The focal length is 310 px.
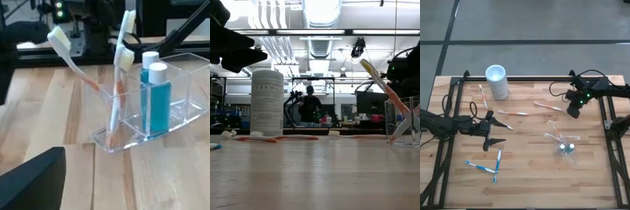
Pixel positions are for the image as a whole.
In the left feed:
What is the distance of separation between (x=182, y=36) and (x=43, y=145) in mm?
374

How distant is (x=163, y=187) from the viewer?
0.328 meters

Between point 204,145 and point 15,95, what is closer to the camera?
point 204,145

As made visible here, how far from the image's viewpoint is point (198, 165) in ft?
1.168

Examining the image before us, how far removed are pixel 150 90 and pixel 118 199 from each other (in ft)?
0.459

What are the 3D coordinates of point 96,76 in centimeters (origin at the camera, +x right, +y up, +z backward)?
(-1.5, 5.6, -60.4)

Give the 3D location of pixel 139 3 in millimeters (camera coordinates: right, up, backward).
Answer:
(106, 308, -935)

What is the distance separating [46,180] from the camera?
0.289 feet

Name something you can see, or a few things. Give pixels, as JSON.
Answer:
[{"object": "clear holder", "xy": [153, 103]}]

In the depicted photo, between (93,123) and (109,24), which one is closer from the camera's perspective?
(93,123)

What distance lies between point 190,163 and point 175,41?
0.339 metres

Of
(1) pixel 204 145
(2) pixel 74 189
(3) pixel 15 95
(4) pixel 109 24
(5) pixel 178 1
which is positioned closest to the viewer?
(2) pixel 74 189

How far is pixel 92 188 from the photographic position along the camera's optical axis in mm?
333

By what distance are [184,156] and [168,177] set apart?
0.139ft

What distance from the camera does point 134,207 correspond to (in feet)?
1.006

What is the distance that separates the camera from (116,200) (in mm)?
316

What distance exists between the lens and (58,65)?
651mm

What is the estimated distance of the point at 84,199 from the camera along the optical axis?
0.321 m
